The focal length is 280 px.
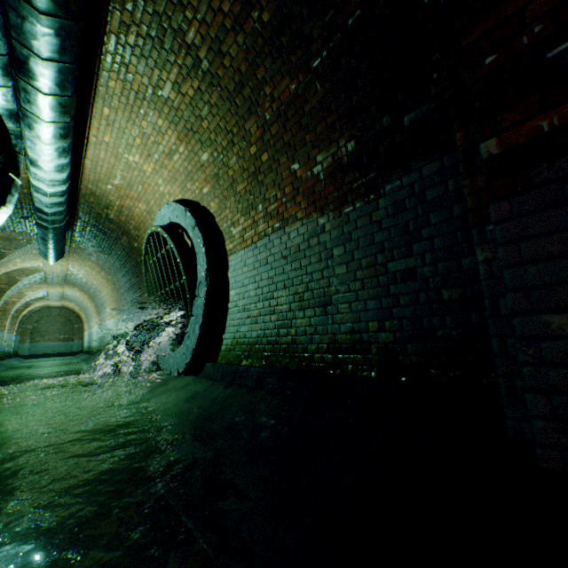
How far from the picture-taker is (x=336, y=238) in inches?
108

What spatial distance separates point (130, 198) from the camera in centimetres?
668

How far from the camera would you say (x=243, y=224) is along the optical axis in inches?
163

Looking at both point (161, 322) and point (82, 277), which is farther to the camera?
point (82, 277)

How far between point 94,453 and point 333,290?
2.95m

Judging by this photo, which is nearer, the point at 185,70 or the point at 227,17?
the point at 227,17

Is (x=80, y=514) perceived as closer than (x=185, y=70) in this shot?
Yes

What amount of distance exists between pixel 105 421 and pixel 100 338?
15.5 meters

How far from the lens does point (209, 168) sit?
4523 mm

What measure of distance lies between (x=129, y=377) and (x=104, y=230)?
4.69 meters

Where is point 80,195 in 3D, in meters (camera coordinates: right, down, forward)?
(-5.17, -2.24, 7.21)

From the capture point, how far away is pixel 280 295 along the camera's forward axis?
341 centimetres

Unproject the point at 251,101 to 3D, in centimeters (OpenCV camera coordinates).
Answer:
(-39, -221, 344)

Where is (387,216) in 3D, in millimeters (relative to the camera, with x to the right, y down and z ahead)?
(850, -558, 2336)

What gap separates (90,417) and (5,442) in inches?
41.2

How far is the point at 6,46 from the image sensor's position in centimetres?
311

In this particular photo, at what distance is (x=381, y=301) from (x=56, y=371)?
16.2m

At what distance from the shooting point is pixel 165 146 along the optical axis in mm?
4855

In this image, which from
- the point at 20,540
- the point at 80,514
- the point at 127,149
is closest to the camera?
the point at 20,540

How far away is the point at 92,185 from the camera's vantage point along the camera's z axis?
672 centimetres

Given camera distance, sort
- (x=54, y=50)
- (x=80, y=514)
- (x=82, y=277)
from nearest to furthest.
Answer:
(x=80, y=514) → (x=54, y=50) → (x=82, y=277)

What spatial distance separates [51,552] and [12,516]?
0.65 metres

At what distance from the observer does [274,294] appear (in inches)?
138
